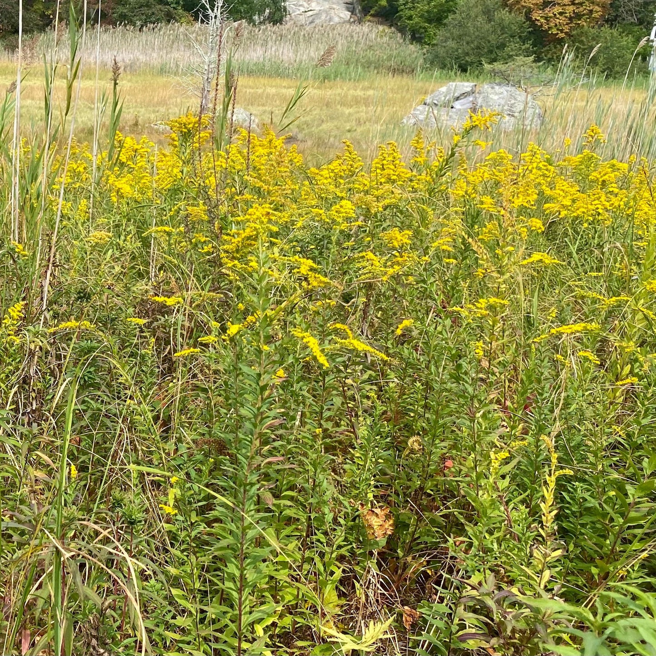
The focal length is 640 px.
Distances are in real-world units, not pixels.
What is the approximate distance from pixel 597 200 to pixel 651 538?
1.94 meters

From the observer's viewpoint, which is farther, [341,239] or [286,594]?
[341,239]

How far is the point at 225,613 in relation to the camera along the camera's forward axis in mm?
1399

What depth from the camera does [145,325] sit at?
2.31m

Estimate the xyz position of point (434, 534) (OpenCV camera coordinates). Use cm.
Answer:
(28, 55, 170)

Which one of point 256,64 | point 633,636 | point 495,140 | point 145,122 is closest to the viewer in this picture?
point 633,636

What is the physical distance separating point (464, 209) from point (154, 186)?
1.48 meters

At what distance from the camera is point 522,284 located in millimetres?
2336

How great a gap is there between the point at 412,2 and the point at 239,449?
33.3 metres

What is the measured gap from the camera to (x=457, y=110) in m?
9.80

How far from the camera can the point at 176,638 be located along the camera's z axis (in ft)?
4.43

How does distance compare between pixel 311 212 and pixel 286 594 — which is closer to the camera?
pixel 286 594

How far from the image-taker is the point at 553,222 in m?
3.74

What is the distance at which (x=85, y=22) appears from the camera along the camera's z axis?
2025 mm

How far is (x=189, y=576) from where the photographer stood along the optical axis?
4.71 ft

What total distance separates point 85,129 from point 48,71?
790cm

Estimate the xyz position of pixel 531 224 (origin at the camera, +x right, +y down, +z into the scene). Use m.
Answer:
(0.83, -0.42, 2.60)

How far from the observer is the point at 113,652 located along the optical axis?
4.27 ft

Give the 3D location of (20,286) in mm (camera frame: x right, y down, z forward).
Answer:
(-1008, -137, 2094)

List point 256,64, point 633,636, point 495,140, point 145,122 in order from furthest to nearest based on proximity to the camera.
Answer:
1. point 256,64
2. point 145,122
3. point 495,140
4. point 633,636

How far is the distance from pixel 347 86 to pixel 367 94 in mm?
1797

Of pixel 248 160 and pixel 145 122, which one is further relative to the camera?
pixel 145 122

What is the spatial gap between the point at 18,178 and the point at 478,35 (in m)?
19.3
